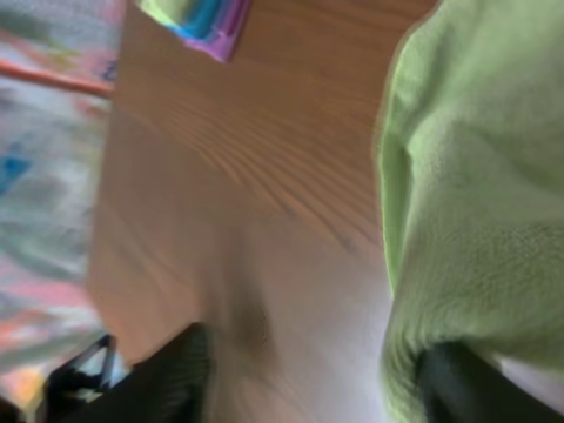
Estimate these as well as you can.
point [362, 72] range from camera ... 32.7 centimetres
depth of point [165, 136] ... 61.0 centimetres
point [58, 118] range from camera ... 98.9 centimetres
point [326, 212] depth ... 36.0 centimetres
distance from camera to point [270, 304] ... 42.2 centimetres
